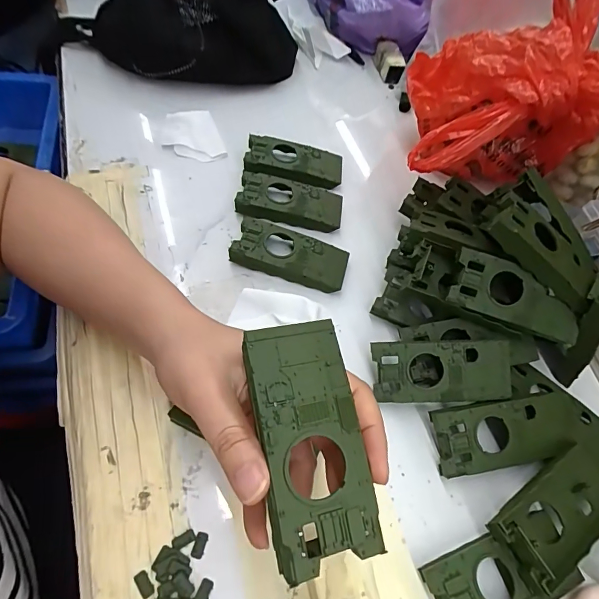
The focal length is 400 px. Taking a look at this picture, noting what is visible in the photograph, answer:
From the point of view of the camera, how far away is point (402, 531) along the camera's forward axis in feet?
0.908

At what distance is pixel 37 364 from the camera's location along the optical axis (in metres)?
0.396

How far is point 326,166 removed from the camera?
17.22 inches

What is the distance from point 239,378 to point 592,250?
33.2 centimetres

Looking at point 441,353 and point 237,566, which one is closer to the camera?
point 237,566

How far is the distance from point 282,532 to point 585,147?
17.35 inches

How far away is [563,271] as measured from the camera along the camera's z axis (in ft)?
0.979

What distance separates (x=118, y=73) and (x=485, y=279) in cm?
47.4

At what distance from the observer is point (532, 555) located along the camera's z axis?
250mm

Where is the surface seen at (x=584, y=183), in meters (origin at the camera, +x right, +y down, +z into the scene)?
(0.290, -0.118, 0.408)

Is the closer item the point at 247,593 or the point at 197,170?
the point at 247,593

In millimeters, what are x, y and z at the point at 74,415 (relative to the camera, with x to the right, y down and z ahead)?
(-160, 83, 285)

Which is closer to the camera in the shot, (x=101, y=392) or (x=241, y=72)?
(x=101, y=392)

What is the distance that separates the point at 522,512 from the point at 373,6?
58.9 centimetres

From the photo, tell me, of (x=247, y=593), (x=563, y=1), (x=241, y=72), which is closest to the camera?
(x=247, y=593)

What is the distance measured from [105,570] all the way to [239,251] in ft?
0.803

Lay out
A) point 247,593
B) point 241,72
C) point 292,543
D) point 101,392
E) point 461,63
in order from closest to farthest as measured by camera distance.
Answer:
point 292,543
point 247,593
point 101,392
point 461,63
point 241,72

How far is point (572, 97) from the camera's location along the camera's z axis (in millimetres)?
320

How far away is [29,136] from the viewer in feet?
1.828

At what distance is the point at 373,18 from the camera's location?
53.7cm

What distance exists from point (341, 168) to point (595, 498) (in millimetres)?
370

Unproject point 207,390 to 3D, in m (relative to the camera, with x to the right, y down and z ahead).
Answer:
(-0.043, 0.042, 0.187)

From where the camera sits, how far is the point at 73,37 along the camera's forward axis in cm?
49.9
